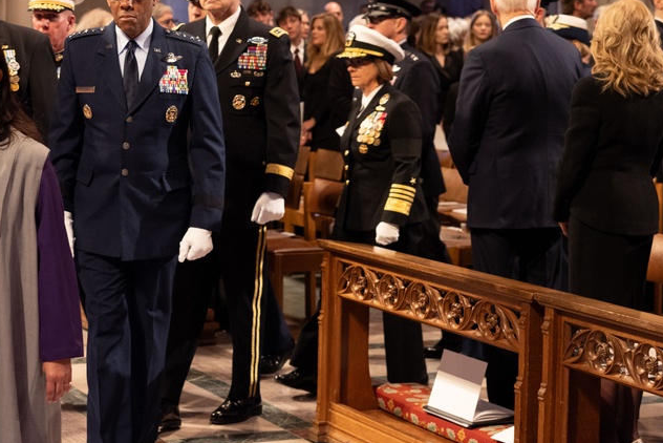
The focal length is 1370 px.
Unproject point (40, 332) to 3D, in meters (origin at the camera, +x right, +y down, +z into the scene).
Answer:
(-0.74, 0.28, 3.43)

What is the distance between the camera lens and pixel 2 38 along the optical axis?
5.80 m

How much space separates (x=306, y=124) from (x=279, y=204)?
496 cm

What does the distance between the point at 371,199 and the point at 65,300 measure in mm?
2800

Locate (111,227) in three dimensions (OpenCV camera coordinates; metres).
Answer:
(-0.79, 0.02, 4.86)

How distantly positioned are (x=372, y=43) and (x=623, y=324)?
89.0 inches

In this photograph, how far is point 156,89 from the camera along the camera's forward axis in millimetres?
4958

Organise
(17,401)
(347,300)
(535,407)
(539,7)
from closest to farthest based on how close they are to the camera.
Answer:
1. (17,401)
2. (535,407)
3. (347,300)
4. (539,7)

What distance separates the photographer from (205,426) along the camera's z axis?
5833mm

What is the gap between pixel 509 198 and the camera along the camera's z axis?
5.63 meters

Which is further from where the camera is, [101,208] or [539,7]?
[539,7]

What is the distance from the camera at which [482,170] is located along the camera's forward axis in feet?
18.7

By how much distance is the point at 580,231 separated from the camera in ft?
17.1

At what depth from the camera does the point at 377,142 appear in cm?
607

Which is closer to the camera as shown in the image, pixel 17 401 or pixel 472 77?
pixel 17 401

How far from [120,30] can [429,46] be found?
248 inches

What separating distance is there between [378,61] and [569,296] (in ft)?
6.41

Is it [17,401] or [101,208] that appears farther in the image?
[101,208]

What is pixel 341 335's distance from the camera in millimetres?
5590

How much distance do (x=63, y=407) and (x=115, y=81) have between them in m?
1.80

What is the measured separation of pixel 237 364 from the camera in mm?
5911

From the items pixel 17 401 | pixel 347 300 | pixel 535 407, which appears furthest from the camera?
pixel 347 300

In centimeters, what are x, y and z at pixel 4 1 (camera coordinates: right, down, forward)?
(-242, -163, 1006)
